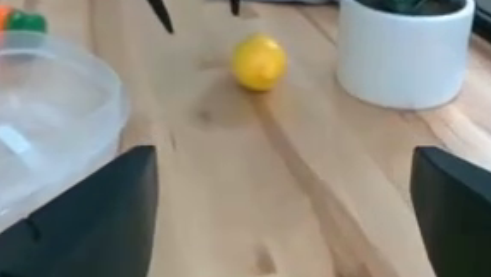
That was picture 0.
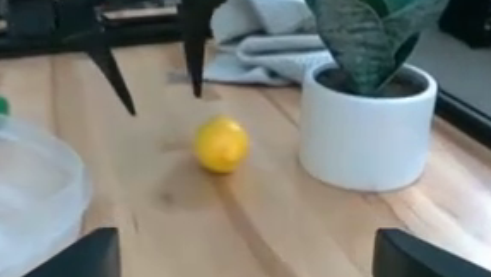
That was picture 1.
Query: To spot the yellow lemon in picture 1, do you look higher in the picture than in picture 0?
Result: No.
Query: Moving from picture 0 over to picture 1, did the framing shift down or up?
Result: Up.
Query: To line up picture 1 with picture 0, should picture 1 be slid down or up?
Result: Up.
